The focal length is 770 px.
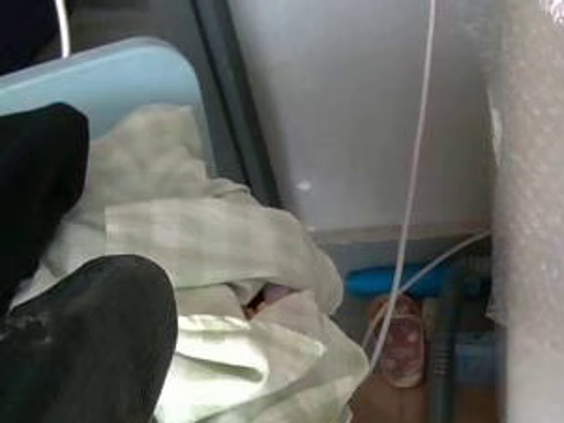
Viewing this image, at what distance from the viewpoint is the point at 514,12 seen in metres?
0.351

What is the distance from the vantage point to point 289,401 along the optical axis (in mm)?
338

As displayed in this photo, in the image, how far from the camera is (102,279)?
0.090 meters

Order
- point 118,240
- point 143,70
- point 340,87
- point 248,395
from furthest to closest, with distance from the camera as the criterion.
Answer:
point 340,87 > point 143,70 > point 118,240 > point 248,395

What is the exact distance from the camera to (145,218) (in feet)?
1.310

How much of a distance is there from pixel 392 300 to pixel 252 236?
0.625 metres

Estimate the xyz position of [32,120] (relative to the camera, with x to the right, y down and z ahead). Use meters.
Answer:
(-0.123, -0.045, 0.395)

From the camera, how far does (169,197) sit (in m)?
0.446

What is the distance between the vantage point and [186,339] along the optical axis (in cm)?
33.7

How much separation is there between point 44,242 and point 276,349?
0.123m

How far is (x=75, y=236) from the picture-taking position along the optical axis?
1.256 ft

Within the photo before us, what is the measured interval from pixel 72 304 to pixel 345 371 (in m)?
0.304

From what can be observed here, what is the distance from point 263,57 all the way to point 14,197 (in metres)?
0.630

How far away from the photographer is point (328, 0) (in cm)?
90.9

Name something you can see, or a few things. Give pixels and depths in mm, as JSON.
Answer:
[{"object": "clothes", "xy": [210, 309], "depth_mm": 359}]

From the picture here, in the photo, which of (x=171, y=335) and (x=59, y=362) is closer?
(x=59, y=362)

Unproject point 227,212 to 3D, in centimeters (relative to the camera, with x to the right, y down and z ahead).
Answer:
(-2.9, 0.0, 42.1)

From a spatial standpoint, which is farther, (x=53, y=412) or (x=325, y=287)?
(x=325, y=287)
